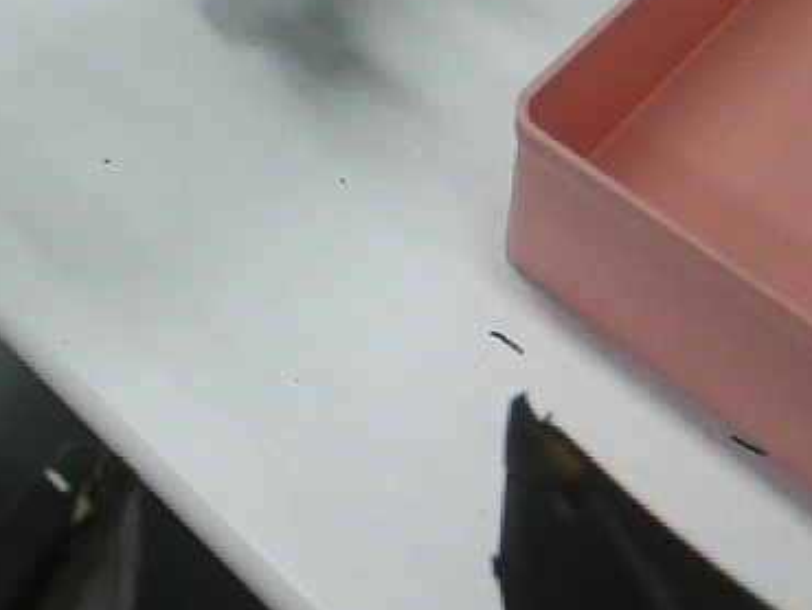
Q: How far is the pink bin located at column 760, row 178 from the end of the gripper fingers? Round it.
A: about 0.41 m
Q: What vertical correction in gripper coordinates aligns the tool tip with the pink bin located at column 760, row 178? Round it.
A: down 0.08 m
